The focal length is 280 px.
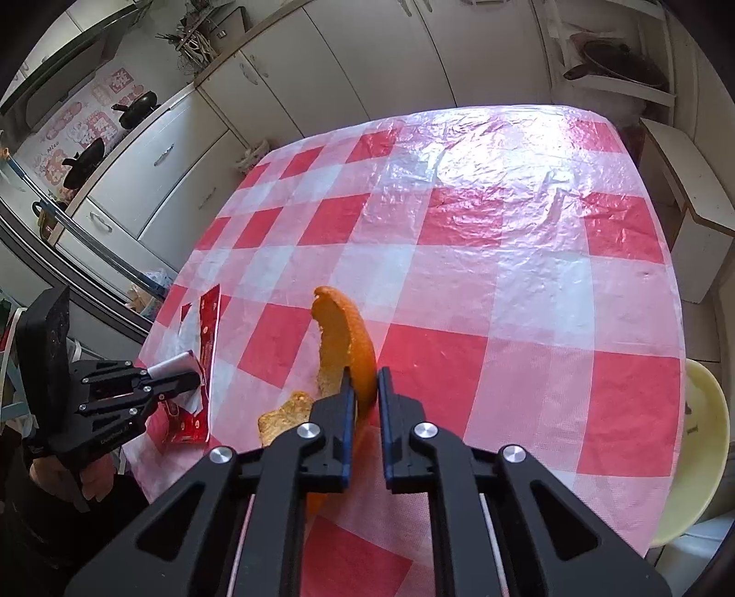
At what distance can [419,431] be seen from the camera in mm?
76

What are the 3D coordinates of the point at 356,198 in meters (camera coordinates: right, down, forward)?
(-0.010, -0.096, 0.235)

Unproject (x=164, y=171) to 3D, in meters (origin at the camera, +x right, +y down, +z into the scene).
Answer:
(-0.934, -0.626, 0.937)

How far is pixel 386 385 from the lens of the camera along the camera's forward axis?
104mm

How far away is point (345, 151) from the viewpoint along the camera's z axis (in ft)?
0.959

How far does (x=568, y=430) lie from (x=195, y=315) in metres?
0.321

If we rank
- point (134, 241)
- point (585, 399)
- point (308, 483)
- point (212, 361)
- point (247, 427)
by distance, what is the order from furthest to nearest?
point (134, 241), point (212, 361), point (247, 427), point (585, 399), point (308, 483)

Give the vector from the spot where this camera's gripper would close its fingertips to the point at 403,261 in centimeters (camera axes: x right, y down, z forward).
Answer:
(2.1, -6.6, 4.9)

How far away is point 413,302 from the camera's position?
160mm

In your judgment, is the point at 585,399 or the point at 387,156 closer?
the point at 585,399

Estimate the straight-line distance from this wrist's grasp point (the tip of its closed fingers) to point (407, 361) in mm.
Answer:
26

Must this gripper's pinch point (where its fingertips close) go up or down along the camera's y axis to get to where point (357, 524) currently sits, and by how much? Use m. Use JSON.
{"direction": "down", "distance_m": 0.069}

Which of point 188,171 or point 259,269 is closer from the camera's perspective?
point 259,269

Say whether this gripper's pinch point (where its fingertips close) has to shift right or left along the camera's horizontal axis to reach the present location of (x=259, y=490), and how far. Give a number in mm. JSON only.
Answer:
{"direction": "left", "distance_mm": 26}

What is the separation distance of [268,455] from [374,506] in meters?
0.077

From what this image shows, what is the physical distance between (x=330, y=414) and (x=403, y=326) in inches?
3.07

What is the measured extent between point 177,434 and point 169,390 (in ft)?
0.144

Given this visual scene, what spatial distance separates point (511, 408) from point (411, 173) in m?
0.197

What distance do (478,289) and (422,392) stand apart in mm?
63

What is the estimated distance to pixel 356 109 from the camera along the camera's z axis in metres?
0.970

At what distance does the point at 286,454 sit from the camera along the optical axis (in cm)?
6.6

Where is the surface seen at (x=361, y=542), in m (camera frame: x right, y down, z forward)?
(-0.003, 0.113, 0.101)

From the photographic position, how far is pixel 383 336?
158mm

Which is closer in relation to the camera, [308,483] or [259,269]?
[308,483]

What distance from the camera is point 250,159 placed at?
1156 mm

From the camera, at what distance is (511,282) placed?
0.139m

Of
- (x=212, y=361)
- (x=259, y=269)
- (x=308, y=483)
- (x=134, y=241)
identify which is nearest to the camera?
(x=308, y=483)
